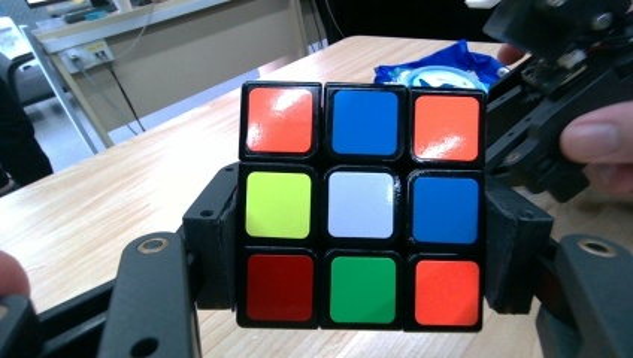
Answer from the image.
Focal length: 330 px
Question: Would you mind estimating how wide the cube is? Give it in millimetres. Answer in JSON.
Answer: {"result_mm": 61}

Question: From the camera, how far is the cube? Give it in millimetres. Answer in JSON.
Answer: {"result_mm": 80}

